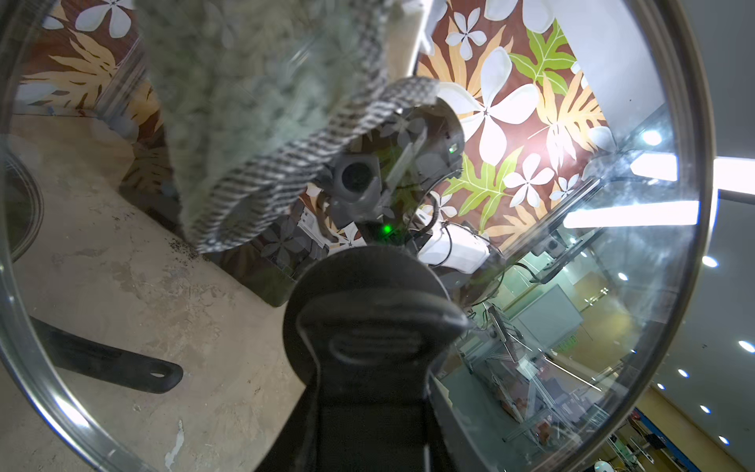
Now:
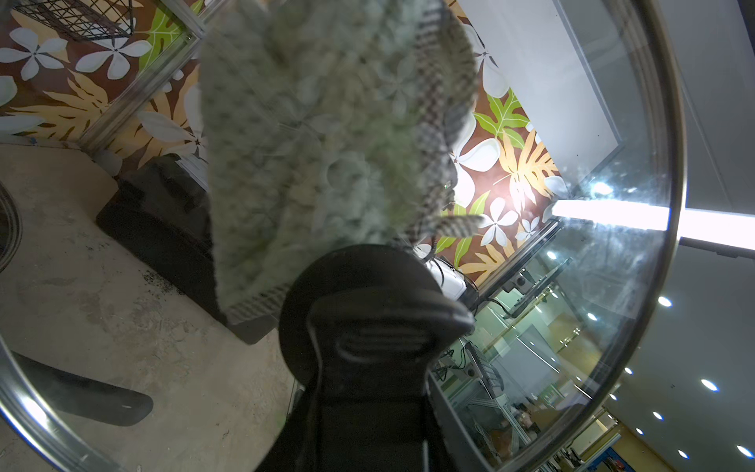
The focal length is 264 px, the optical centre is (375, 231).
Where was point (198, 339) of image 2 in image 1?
[226, 303]
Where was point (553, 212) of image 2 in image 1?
[595, 169]
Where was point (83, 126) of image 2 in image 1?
[95, 92]
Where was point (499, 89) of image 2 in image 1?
[541, 22]
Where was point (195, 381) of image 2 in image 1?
[226, 342]
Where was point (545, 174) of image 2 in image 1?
[590, 124]
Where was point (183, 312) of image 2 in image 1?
[210, 277]
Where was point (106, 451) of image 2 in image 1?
[150, 407]
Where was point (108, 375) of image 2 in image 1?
[145, 339]
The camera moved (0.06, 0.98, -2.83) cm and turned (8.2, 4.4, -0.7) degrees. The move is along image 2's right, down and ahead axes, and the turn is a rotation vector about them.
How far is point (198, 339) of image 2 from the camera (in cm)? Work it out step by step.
Match in image 1: (226, 303)
Lens distortion: small
With the camera's turn undone = (226, 303) rotated by (-8.2, -4.4, 0.7) degrees = (188, 348)
Parallax in x = 188 - 198 = -10 px
Pixels from centre = 188 - 375 = -187 px
Depth = (focal length · move right - pixels from centre · move ahead) / parallax = (264 · 0.06 - (-187) · (-2.83)) / (-10) = (15.84 - 529.21) / (-10) = -513.37 / (-10) = 51.3 cm
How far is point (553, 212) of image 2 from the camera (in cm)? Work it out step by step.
Match in image 1: (595, 169)
Lens distortion: small
With the camera's turn undone = (595, 169) rotated by (-8.2, -4.4, 0.7) degrees = (559, 213)
Parallax in x = 559 - 553 = 6 px, too small to triangulate
Estimated depth ≈ 85.3 cm
